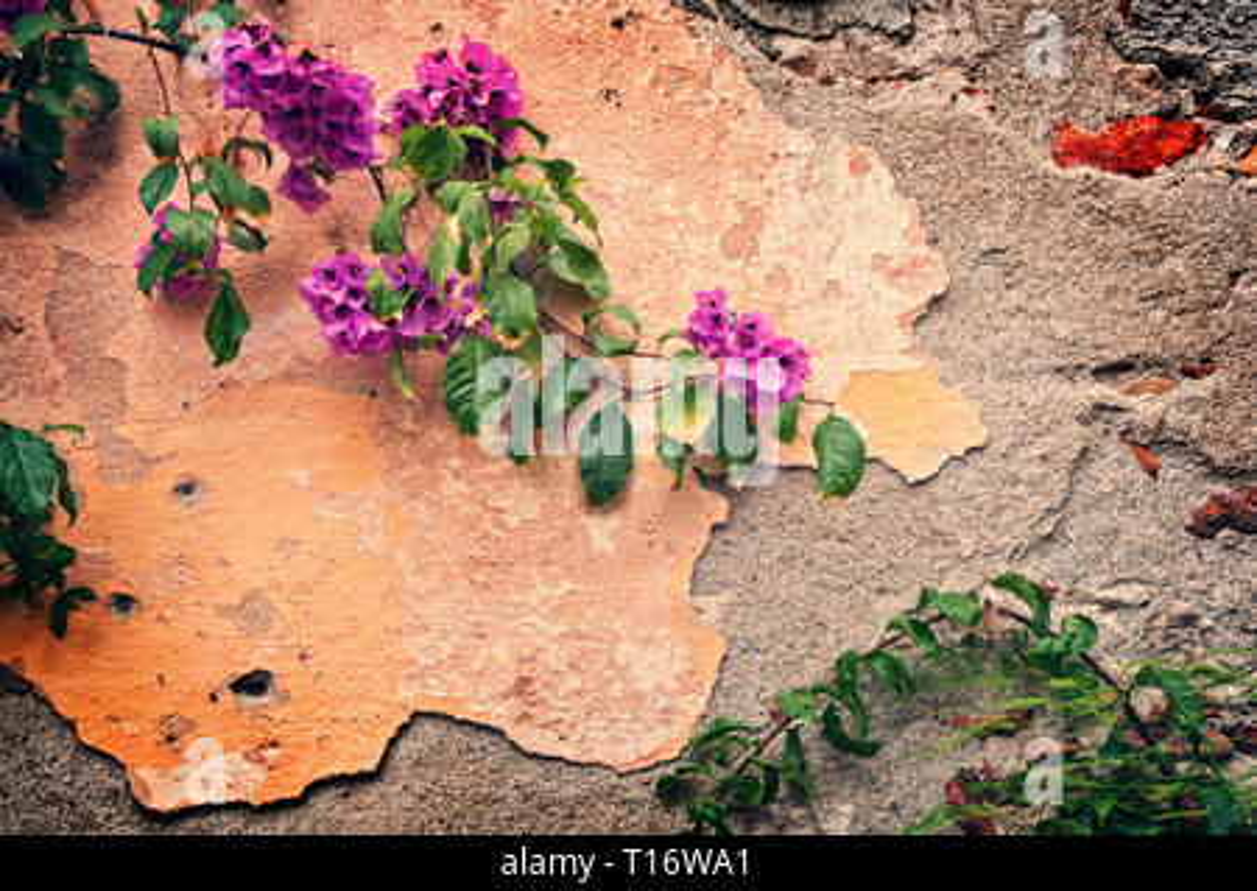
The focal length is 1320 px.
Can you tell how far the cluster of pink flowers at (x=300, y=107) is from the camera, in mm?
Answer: About 907 mm
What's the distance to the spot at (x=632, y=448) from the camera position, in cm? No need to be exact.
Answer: About 95 cm
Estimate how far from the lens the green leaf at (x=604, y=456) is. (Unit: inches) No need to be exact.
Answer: About 37 in
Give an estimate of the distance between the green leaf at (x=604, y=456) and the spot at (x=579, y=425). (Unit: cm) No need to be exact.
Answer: About 3 cm
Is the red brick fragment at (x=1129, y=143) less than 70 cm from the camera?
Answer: No
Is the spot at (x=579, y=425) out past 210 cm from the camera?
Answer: No
